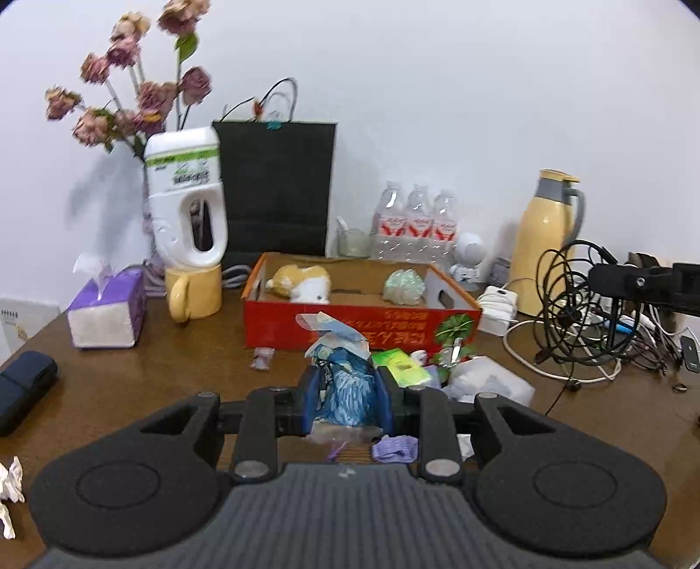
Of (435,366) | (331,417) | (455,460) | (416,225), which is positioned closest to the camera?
(455,460)

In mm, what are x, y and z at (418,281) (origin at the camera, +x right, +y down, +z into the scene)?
(128, -22, 599)

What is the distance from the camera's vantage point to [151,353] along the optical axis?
367mm

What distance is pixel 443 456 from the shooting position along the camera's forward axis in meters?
0.064

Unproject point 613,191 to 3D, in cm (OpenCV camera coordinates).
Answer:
(85.0, -32.8, 75.5)

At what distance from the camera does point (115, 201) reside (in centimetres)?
64.1

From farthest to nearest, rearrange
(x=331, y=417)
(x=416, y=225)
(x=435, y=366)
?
(x=416, y=225), (x=435, y=366), (x=331, y=417)

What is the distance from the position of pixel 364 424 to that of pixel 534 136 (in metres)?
0.873

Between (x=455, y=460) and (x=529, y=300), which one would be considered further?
(x=529, y=300)

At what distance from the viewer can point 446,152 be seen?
2.273 feet

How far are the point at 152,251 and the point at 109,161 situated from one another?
0.269 m

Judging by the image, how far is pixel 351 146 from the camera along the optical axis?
0.673 meters

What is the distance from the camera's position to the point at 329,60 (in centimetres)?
58.9

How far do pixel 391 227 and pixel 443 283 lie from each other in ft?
0.631

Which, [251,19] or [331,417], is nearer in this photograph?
[331,417]

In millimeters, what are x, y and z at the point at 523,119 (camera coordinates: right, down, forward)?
(447, -446, 667)

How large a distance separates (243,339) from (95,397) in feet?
0.723

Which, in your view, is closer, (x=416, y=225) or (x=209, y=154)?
(x=209, y=154)

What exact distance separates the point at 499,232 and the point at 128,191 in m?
0.942

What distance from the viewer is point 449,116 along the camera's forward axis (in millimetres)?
659

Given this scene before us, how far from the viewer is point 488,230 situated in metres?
0.773

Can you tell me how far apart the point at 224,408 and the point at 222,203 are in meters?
0.437

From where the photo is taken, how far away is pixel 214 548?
0.036 meters
